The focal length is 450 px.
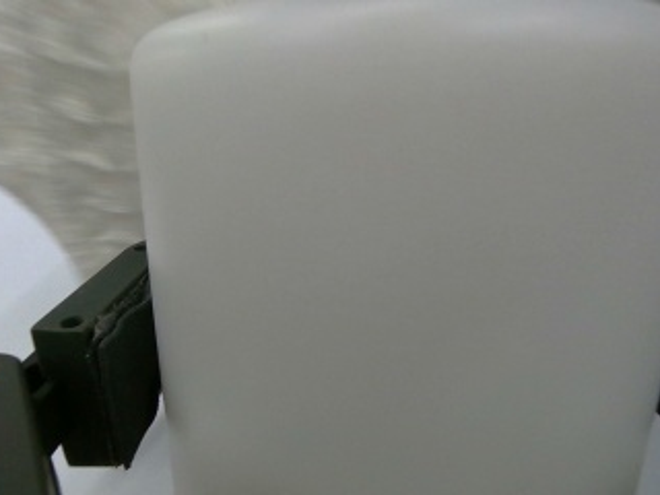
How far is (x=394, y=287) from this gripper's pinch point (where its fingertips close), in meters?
0.054

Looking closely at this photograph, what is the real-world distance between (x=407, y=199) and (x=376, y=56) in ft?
0.055

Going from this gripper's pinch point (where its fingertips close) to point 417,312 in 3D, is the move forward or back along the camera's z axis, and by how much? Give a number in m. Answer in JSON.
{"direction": "back", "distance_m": 0.054}

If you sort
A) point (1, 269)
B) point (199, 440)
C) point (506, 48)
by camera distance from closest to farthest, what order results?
point (506, 48) < point (199, 440) < point (1, 269)

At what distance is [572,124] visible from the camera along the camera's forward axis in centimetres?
5.1

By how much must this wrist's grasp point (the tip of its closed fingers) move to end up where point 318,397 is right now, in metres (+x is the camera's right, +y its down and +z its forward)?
(-0.015, 0.018, -0.050)

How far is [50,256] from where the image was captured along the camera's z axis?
0.242 m

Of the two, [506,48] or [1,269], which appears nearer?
[506,48]

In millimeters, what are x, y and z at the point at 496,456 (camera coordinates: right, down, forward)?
(23, 29, 62)

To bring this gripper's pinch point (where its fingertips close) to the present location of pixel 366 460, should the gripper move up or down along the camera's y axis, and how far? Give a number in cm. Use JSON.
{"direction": "down", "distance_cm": 2.9}

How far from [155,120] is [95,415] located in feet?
0.153

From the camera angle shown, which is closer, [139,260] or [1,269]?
[139,260]

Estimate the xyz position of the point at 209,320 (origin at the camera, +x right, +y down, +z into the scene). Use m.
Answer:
(-0.017, 0.010, 0.064)

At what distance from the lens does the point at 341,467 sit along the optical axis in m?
0.065

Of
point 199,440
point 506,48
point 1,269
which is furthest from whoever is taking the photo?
point 1,269

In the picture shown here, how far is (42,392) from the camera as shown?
6.7 centimetres

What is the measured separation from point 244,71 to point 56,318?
0.049 m

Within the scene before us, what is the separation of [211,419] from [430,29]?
0.203ft

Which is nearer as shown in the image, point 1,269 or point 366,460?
point 366,460

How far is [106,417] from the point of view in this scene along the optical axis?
7.1 cm

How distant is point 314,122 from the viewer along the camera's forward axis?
0.053 meters

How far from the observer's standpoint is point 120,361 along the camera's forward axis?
72mm

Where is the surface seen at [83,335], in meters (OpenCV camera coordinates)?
(-0.036, 0.013, 0.066)

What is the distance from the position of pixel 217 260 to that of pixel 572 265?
0.151 ft

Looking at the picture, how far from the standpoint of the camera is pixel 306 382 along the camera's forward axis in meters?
0.061

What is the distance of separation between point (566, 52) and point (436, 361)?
4.0 centimetres

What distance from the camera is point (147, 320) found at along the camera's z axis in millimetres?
78
